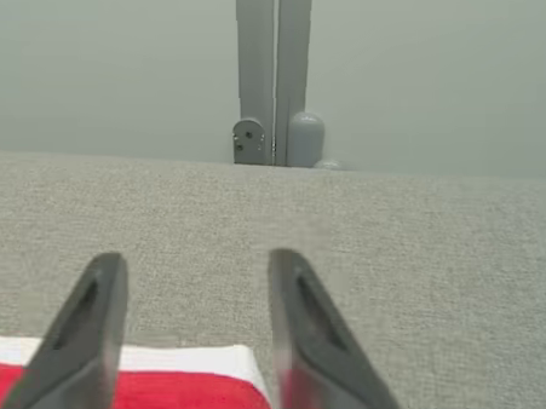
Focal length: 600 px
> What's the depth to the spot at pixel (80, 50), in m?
It's 0.60 metres away.
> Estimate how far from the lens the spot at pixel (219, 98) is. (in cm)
Estimated at 63 centimetres.
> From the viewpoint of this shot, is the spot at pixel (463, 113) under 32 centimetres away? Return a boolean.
False
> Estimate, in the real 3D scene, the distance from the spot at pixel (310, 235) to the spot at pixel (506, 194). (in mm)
~117 millimetres
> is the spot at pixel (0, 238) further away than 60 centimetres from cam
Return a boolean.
False
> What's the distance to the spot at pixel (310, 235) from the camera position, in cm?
Depth: 32 centimetres.
